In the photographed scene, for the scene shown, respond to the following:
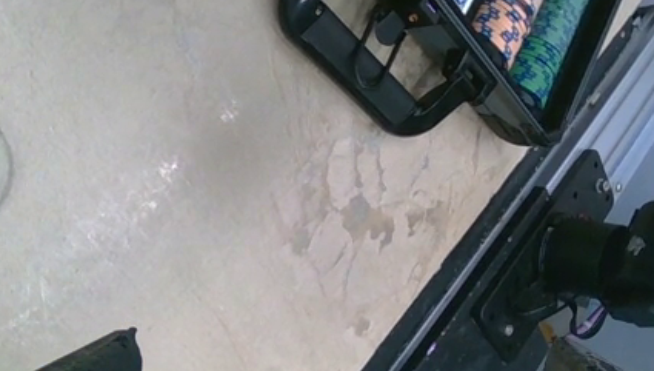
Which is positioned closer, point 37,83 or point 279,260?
point 37,83

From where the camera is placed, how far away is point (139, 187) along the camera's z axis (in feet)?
1.092

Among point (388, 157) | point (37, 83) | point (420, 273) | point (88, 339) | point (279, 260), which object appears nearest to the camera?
point (37, 83)

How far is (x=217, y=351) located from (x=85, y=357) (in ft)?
0.835

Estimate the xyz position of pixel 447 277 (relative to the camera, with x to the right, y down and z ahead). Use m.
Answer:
(0.090, 0.069, 0.485)

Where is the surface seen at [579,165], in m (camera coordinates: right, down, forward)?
(0.222, -0.017, 0.569)

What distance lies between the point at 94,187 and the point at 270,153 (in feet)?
0.325

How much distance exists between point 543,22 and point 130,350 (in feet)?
1.326

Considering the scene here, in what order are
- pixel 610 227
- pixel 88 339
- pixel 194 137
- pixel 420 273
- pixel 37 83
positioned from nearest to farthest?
1. pixel 37 83
2. pixel 88 339
3. pixel 194 137
4. pixel 420 273
5. pixel 610 227

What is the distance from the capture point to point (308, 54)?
1.271 ft

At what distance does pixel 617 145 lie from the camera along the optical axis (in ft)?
2.017

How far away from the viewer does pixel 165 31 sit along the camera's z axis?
335mm

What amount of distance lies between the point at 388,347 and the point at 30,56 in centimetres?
28.5

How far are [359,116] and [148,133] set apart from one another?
13.8cm

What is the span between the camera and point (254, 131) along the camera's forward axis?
37.2 cm

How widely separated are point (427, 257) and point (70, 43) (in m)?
0.272

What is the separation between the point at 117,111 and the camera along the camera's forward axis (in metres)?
0.324

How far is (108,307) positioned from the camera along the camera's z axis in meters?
0.328

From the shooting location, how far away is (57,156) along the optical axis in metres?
0.309

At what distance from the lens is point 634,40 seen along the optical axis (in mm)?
641

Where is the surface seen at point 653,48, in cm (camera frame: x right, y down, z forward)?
(32.4, -13.6, 64.4)

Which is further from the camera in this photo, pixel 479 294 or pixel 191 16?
pixel 479 294
